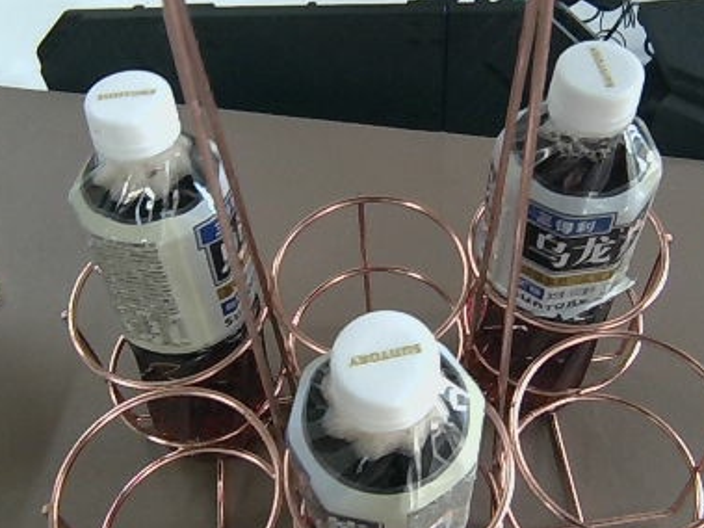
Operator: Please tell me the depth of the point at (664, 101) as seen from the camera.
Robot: 558 millimeters.
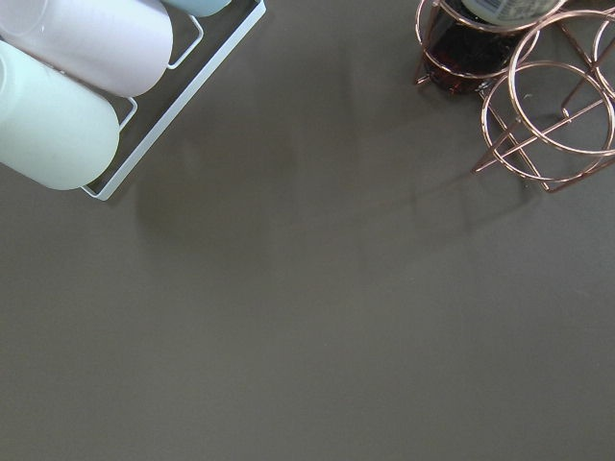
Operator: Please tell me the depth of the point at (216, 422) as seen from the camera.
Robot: 359 millimeters.
